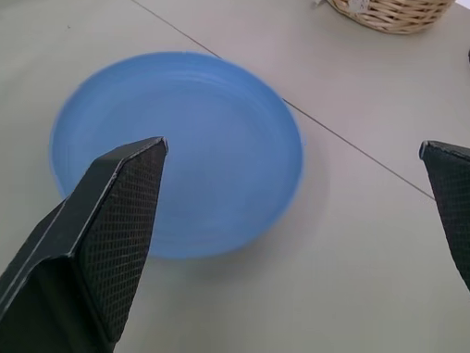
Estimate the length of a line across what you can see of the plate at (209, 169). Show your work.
Actual size: about 18.6 cm
Edges: (80, 85), (279, 215)
Size in the image = sqrt((279 - 80)^2 + (215 - 85)^2) = 238 px
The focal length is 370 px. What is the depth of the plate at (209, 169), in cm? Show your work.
Depth = focal length * actual size / size in the image = 370 * 18.6 / 238 = 28.9 cm
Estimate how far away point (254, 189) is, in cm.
28.0
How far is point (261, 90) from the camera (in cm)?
33.7
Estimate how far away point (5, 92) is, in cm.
30.2
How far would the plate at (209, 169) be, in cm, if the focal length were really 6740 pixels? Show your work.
Depth = focal length * actual size / size in the image = 6740 * 18.6 / 238 = 526.7 cm
